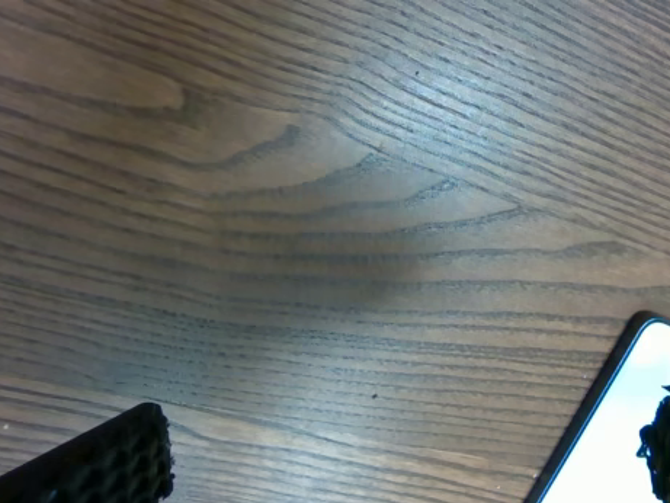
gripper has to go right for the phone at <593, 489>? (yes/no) yes
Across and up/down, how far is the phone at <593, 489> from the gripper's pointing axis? right: 10.1 cm; down: 13.9 cm
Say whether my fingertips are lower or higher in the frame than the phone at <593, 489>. higher
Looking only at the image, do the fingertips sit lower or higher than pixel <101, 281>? lower
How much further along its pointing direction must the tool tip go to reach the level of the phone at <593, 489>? 9.5 cm
